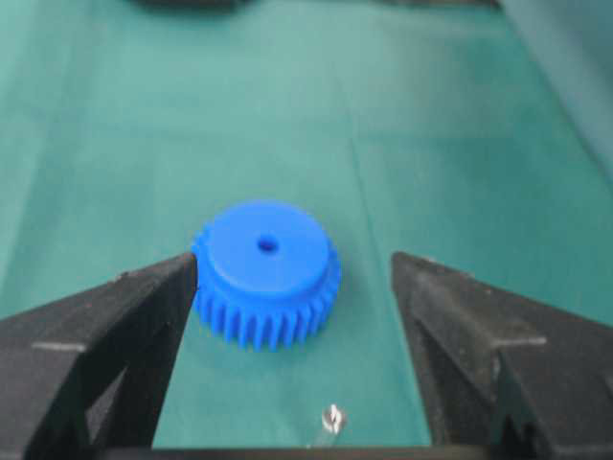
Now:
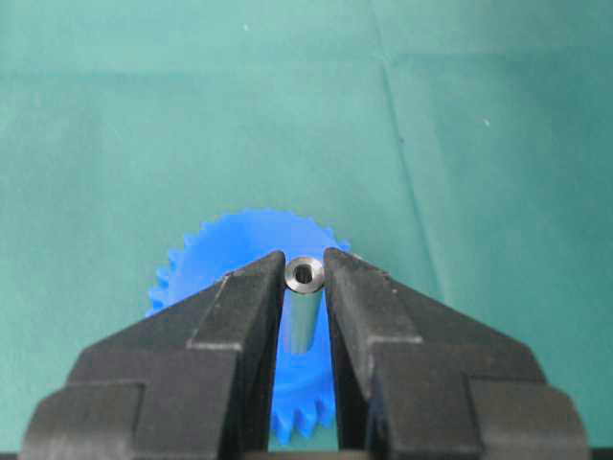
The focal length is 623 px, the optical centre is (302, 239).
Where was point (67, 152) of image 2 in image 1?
[167, 192]
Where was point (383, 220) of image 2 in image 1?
[370, 248]
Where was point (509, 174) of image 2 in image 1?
[453, 231]
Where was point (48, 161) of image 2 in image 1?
[154, 196]
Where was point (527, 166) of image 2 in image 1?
[465, 227]
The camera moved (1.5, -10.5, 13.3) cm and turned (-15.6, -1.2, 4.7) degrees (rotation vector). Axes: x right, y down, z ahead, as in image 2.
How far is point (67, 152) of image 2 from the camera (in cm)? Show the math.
Match in image 1: (167, 192)
Lens distortion: small
With the camera's turn undone = (167, 192) rotated by (15.6, 1.2, -4.7) degrees = (162, 26)
Shift in y = 26 - 152 = -126 px
Pixels from centre = 26 - 239 = -213 px
Depth = (focal length * move down - pixels from centre * move ahead) / shift = (623 * (-10.5) - (-213) * 13.3) / (-126) = (-6541.5 - (-2832.9)) / (-126) = -3708.6 / (-126) = 29.4 cm
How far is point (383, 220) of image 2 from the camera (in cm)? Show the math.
Match in image 1: (370, 248)
Lens distortion: small
With the camera's turn undone = (370, 248) rotated by (15.6, 1.2, -4.7) degrees = (379, 68)
Shift in y = 68 - 220 = -152 px
Pixels from centre = 68 - 239 = -171 px
Depth = (focal length * move down - pixels from centre * move ahead) / shift = (623 * (-10.5) - (-171) * 13.3) / (-152) = (-6541.5 - (-2274.3)) / (-152) = -4267.2 / (-152) = 28.1 cm
